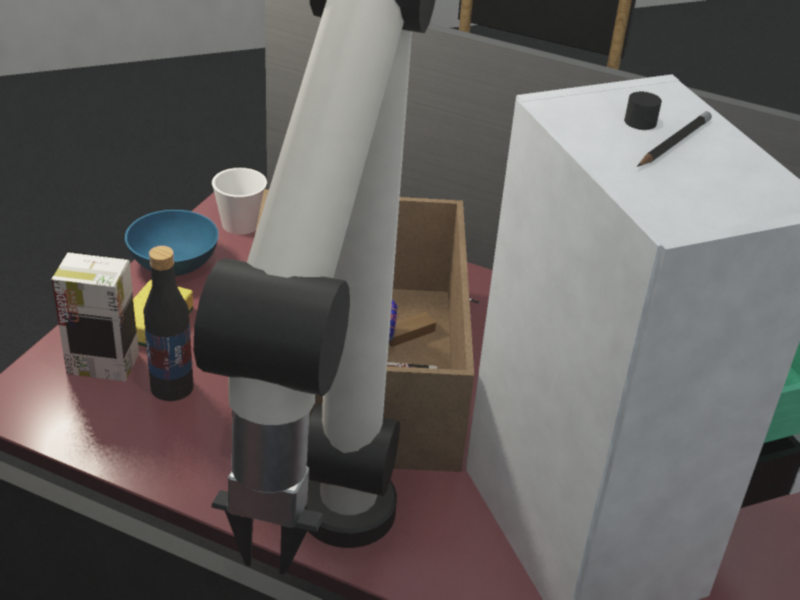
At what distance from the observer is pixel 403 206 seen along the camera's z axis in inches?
67.51

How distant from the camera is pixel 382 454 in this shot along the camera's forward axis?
1.32 meters

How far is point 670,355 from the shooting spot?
106.1 cm

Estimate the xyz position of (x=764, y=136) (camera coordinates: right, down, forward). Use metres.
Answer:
(0.556, -0.250, 1.735)

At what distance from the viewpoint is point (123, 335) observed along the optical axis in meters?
1.56

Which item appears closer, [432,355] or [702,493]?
[702,493]

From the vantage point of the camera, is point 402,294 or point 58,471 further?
point 402,294

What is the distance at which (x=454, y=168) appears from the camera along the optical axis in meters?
2.01

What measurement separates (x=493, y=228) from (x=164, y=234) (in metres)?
0.58

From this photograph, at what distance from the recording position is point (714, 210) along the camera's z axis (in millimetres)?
1028

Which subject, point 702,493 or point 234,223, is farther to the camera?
point 234,223

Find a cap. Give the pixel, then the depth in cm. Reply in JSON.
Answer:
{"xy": [642, 110], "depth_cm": 112.7}

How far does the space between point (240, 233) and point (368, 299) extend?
760 millimetres

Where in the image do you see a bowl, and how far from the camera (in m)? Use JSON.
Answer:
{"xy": [175, 235], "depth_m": 1.864}

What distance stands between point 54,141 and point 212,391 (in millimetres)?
2124

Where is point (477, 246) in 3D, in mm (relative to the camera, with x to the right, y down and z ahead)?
(142, -98, 2082)

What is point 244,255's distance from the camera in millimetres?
1863

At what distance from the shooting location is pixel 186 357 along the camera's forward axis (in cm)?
154.8
